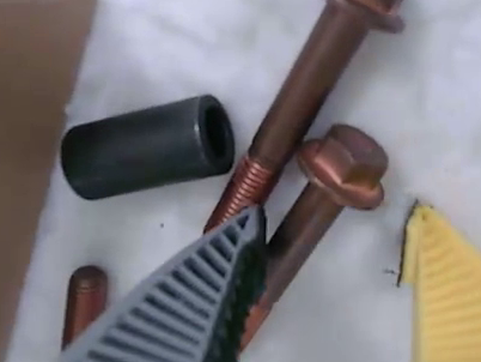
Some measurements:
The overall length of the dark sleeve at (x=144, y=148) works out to forty-one millimetres.
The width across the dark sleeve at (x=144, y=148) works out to nineteen millimetres.
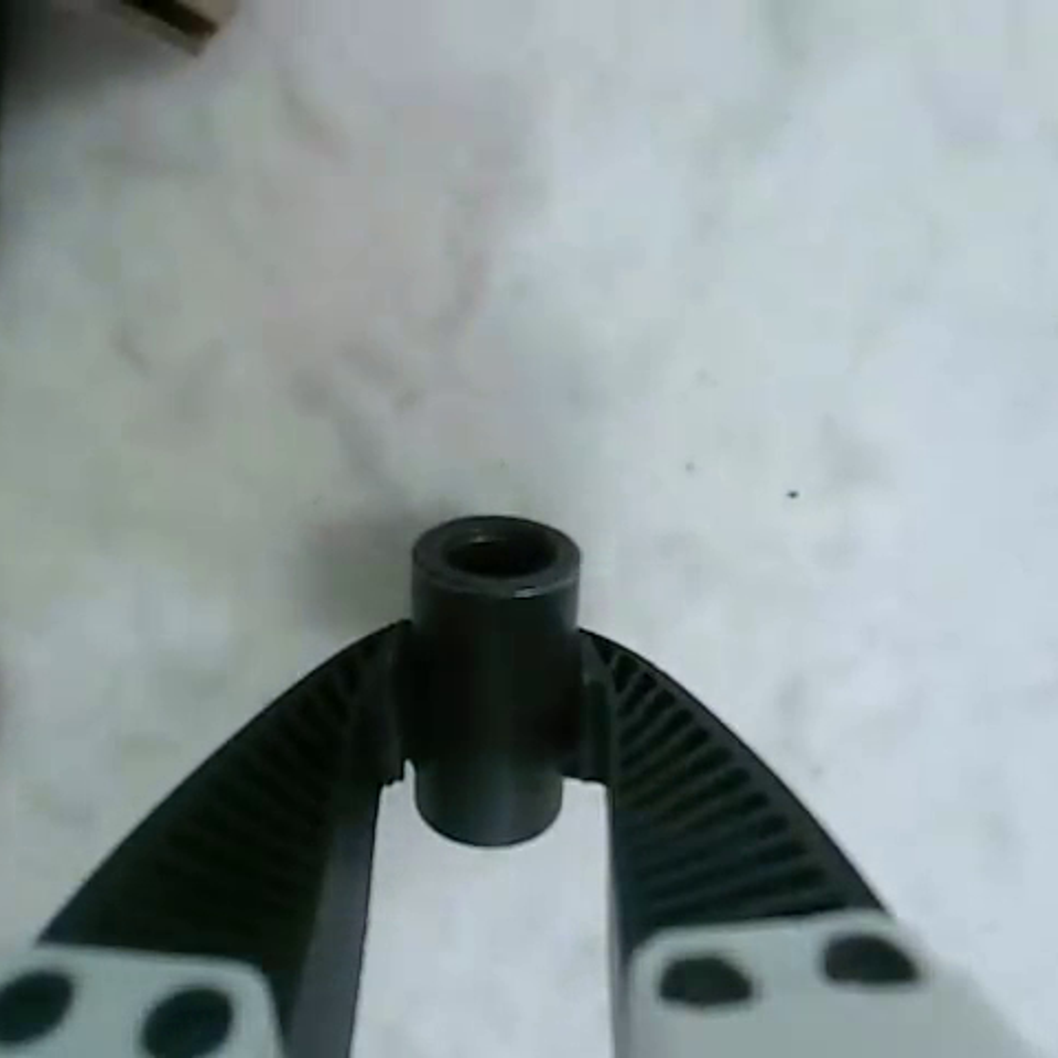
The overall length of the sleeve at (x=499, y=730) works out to forty millimetres.
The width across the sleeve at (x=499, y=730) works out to twenty millimetres.
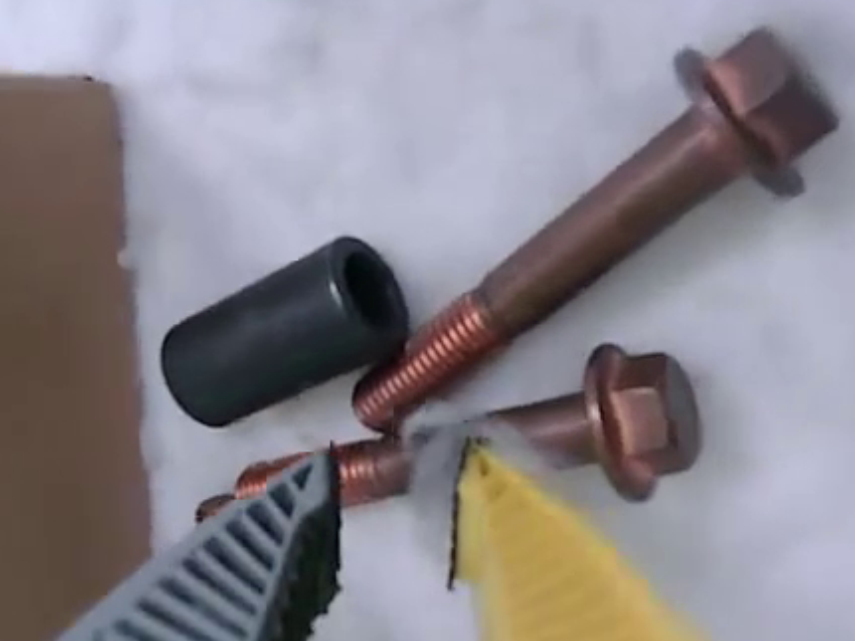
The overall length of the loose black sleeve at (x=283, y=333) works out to forty-one millimetres.
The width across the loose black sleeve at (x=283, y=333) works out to eighteen millimetres.
